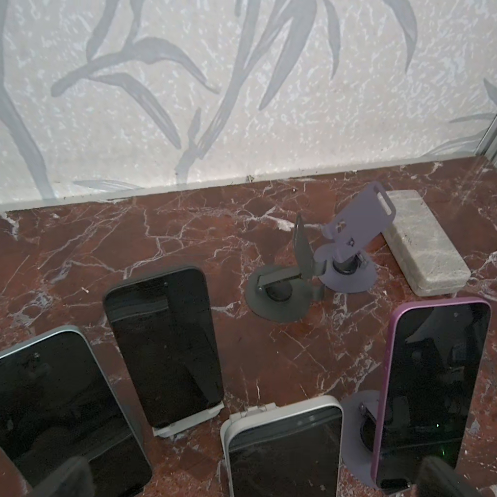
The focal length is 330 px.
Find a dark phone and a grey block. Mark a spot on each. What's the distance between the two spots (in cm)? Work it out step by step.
Dark phone: at (159, 307), depth ≈ 23.6 cm
Grey block: at (437, 272), depth ≈ 40.6 cm
Offset in the image plane ≈ 29.6 cm
Depth offset = 40.6 - 23.6 = 17.0 cm
Total distance = √(offset in the image plane² + depth offset²) = √(29.6² + 17.0²) = 34.1 cm
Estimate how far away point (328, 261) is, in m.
0.449
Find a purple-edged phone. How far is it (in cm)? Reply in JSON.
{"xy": [437, 335], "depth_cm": 22.0}
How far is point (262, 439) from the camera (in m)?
0.183
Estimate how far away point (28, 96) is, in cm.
41.2
